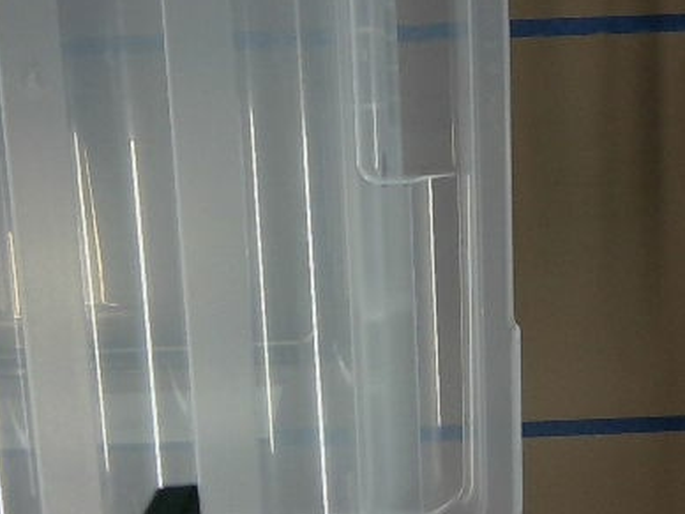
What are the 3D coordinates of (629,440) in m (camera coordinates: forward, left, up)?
(0.504, -0.176, -0.113)

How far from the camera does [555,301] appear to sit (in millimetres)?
487

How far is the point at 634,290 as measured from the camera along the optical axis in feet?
1.588

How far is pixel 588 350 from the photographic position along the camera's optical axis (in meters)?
0.493

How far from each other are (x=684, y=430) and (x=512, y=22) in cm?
26.9

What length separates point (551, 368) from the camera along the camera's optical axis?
1.627ft

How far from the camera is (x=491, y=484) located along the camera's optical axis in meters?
0.320

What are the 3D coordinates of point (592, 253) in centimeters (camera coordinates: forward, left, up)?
(48.0, -14.8, 0.2)

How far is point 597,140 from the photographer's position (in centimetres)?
46.7

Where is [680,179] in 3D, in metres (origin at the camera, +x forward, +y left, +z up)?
(0.469, -0.198, 0.045)

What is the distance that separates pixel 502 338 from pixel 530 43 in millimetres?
213

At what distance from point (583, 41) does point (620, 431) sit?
0.777 feet

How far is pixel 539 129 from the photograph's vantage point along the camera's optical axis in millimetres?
467

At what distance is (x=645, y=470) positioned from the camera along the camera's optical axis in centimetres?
50.7

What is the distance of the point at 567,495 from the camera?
0.512 m

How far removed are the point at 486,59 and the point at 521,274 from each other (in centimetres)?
21.8
